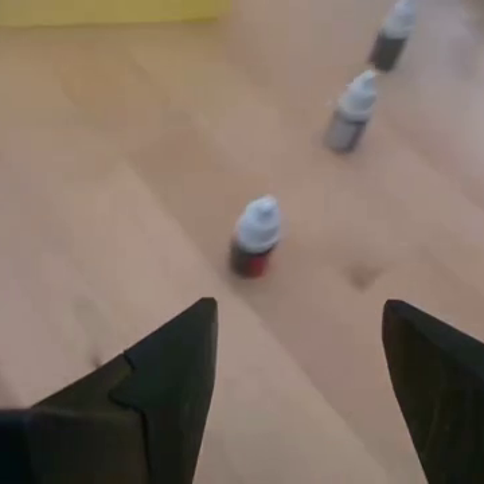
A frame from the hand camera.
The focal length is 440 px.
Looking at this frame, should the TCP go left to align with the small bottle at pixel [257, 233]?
yes
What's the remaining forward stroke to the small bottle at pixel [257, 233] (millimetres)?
66 mm
